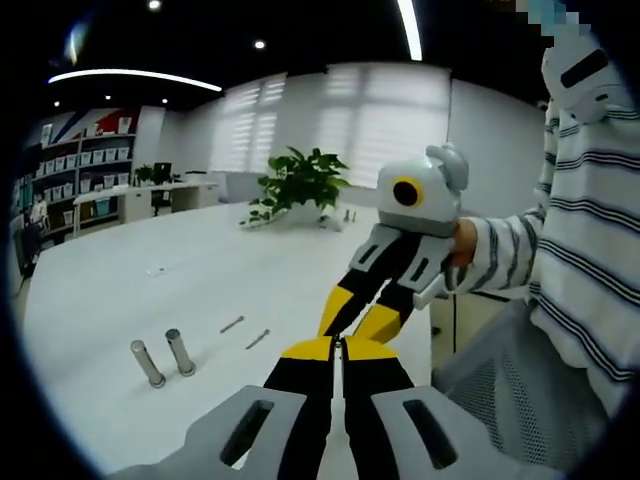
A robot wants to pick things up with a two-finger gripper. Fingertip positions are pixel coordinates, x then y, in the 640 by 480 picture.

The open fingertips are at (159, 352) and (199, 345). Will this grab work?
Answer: Yes

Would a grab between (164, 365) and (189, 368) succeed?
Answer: No

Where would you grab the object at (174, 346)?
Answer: [[167, 351], [191, 353]]

